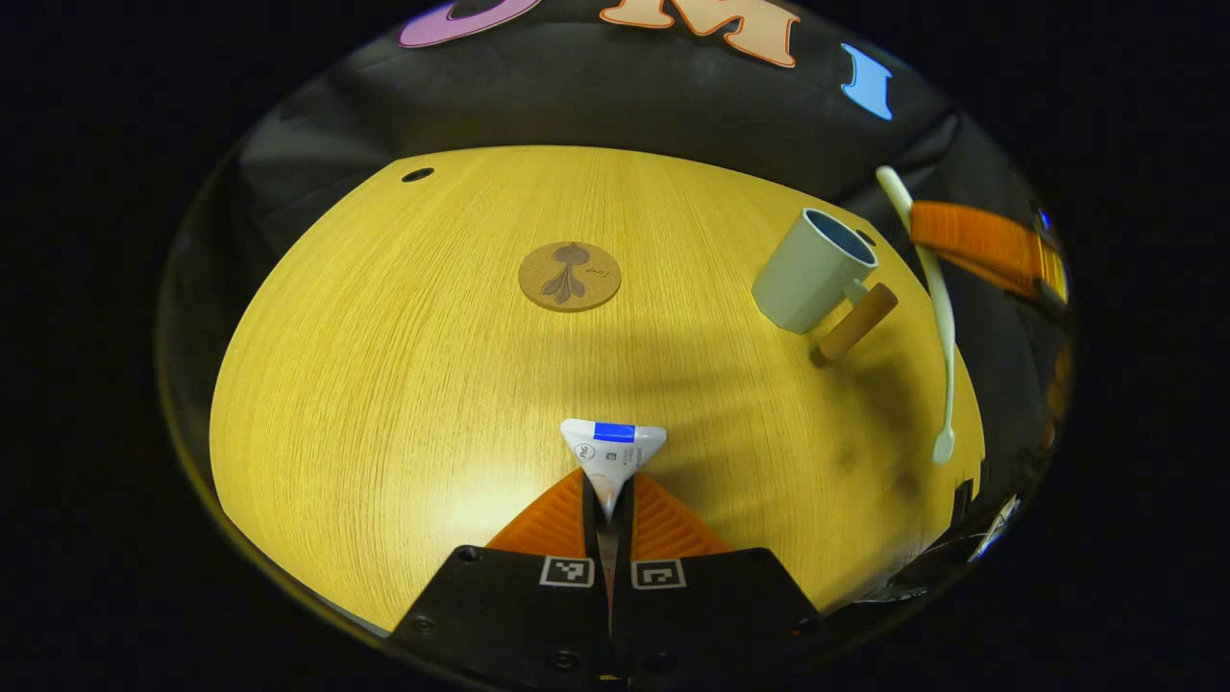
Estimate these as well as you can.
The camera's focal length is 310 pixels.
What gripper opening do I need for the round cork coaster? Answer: It measures about 3.1 in.
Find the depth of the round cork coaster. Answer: It's roughly 8.7 in from the lens.
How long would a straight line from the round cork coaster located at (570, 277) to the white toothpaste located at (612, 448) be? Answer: I'd say 6.0 in.
